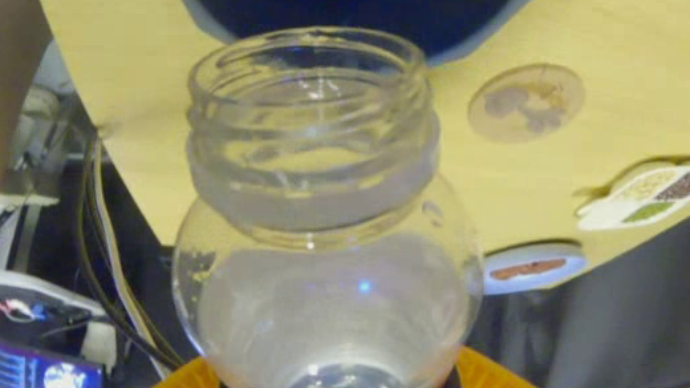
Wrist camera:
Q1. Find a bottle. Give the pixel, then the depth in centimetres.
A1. (325, 242), 8 centimeters

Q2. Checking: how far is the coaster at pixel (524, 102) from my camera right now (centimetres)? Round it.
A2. 28

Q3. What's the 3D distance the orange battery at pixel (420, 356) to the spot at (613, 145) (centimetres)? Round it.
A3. not in this picture

